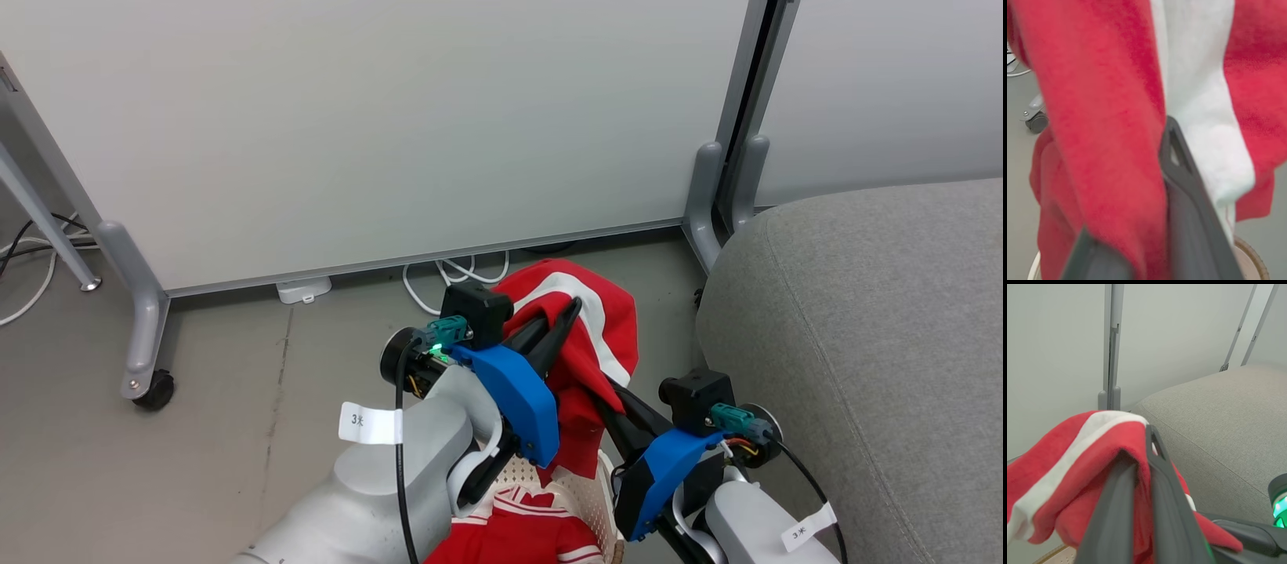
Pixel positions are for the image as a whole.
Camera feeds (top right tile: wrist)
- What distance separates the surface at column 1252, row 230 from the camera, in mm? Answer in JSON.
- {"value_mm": 610}
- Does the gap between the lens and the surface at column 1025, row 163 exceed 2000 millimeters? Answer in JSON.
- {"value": false}
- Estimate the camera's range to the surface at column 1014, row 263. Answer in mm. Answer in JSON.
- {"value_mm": 627}
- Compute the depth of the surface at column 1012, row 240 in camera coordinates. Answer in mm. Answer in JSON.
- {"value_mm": 662}
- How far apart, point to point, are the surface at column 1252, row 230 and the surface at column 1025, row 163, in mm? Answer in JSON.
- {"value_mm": 567}
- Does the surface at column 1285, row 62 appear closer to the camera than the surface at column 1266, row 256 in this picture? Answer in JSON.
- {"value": true}
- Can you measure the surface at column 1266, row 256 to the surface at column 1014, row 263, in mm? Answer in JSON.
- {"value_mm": 473}
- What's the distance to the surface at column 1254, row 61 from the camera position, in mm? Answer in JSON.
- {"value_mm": 96}
